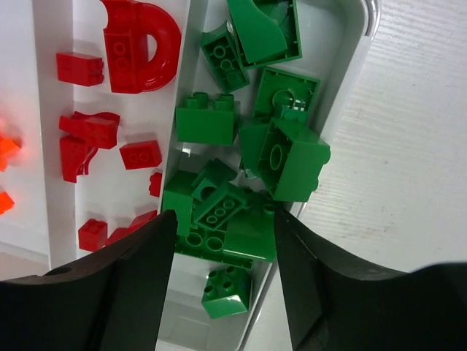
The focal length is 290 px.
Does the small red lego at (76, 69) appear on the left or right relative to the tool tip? left
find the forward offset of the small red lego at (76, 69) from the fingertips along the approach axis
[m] 0.078
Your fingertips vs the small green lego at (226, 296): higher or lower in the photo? higher
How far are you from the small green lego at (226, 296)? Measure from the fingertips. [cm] 9.2
